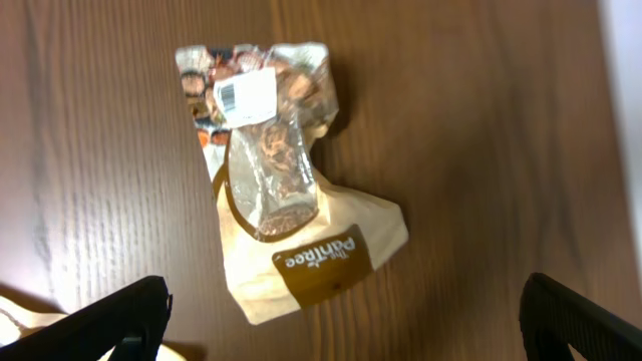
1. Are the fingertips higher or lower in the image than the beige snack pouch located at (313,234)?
In the image, the fingertips appear lower than the beige snack pouch located at (313,234).
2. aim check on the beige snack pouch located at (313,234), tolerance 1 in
no
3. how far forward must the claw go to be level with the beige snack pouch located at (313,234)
The beige snack pouch located at (313,234): 4.9 in.
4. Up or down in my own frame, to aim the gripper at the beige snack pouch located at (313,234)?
Go down.
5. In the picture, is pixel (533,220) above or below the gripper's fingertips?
In the picture, pixel (533,220) is above the gripper's fingertips.
